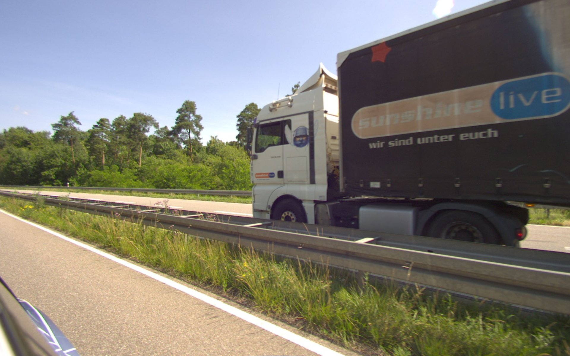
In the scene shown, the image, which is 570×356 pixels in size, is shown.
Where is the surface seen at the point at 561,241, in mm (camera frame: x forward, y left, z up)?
(3934, -3732, -836)

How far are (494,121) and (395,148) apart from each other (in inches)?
58.6

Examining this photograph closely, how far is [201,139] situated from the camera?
188 ft

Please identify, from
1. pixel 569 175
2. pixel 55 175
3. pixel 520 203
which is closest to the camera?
pixel 569 175

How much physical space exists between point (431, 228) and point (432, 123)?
1731 mm

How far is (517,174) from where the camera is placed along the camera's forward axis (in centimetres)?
415

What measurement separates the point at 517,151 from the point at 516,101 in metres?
0.67

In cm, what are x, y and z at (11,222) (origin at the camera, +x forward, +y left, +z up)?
(1174, 1065, -173)

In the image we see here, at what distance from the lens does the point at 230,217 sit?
1201 centimetres

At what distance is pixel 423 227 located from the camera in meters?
5.16

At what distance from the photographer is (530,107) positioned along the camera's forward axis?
404cm

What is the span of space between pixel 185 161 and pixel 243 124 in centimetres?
1210

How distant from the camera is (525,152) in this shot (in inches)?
162

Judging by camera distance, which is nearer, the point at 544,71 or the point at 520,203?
the point at 544,71

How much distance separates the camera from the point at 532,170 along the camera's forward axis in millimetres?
4056

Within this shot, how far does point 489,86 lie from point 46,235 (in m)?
11.0

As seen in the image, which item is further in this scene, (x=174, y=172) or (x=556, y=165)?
(x=174, y=172)

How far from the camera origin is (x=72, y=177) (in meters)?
77.7

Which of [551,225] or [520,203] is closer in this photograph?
[551,225]

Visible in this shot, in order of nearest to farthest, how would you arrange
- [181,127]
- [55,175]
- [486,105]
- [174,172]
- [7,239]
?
[486,105] → [7,239] → [174,172] → [181,127] → [55,175]

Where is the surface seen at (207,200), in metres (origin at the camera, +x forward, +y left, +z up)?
(20.94, 5.15, -1.59)

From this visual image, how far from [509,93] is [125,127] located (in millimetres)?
79309

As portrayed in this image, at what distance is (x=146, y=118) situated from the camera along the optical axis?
6699 cm
